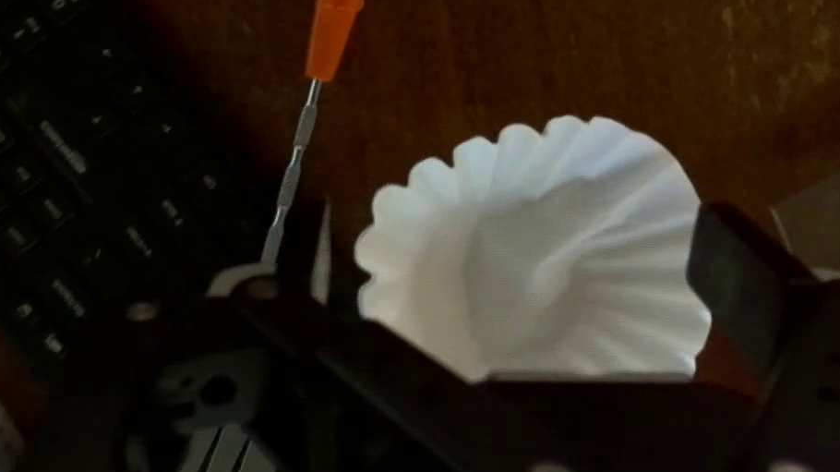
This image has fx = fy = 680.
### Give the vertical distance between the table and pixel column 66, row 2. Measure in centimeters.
Its height is 1.7 cm.

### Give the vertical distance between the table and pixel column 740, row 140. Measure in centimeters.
Its height is 0.0 cm.

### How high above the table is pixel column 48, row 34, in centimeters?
It's 1.8 cm up.

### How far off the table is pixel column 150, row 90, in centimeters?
Its height is 1.6 cm.

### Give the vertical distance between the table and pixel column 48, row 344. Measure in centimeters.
It's 2.5 cm up.

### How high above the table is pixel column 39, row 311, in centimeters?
Its height is 2.4 cm.

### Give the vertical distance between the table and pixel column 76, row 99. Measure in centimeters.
It's 1.8 cm up.

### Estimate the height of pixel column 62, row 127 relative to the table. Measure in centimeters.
Its height is 1.8 cm.

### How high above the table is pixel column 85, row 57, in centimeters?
It's 1.7 cm up.

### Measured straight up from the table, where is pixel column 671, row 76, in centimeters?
It's 0.0 cm up.

